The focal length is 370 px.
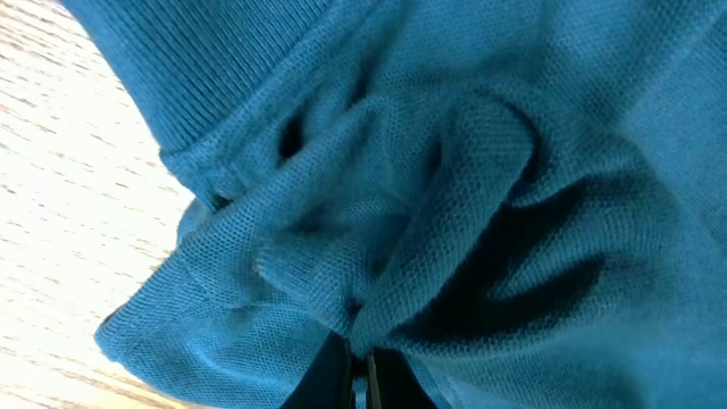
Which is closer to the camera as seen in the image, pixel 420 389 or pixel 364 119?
pixel 420 389

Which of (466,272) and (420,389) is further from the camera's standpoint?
(466,272)

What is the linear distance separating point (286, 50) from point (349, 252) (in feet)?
0.18

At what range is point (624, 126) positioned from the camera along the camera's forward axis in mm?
101

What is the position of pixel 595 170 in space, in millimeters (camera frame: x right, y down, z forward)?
(63, -9, 99)

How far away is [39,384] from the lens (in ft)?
0.47

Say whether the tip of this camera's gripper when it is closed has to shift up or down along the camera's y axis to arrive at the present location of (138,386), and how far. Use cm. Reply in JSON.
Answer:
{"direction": "down", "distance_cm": 3.9}

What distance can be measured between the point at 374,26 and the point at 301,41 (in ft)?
0.06

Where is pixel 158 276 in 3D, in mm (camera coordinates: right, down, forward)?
(-62, 21, 110)

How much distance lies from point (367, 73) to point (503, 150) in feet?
0.14

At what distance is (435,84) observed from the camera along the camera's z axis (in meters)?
0.10

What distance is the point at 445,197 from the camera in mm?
95

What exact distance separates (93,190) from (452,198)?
10.8 centimetres

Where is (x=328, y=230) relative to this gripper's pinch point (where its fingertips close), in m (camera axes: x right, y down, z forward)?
(-0.009, -0.027, 0.011)

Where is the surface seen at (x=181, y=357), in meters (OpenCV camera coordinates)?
(-0.062, 0.051, 0.123)

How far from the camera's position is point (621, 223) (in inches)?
3.95

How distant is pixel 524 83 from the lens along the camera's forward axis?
0.10 metres

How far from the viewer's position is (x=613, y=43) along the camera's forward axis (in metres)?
0.09

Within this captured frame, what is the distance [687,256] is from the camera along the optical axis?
0.358ft

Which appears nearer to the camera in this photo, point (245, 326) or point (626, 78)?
point (626, 78)

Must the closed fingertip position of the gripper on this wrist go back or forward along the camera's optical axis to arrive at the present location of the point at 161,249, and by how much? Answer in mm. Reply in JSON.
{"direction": "forward", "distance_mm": 27}

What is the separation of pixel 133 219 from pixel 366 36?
92mm

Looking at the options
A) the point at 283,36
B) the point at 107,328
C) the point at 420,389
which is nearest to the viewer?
the point at 420,389

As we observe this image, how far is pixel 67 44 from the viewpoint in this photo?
3.84 inches

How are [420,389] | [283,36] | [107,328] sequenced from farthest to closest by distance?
[107,328] → [283,36] → [420,389]

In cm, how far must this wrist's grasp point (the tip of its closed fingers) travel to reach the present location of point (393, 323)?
0.9

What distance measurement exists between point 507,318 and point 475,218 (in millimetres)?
33
